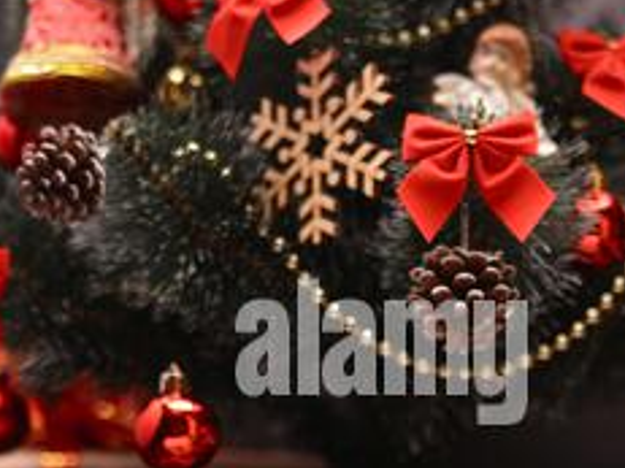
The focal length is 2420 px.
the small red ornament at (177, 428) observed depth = 112.7 cm
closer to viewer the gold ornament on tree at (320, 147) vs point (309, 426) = the gold ornament on tree at (320, 147)
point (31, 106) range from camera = 117.0 cm
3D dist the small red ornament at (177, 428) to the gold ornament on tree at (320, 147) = 15.9 cm
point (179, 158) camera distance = 113.8 cm
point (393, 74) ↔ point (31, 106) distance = 18.3 cm
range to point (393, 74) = 121.7 cm
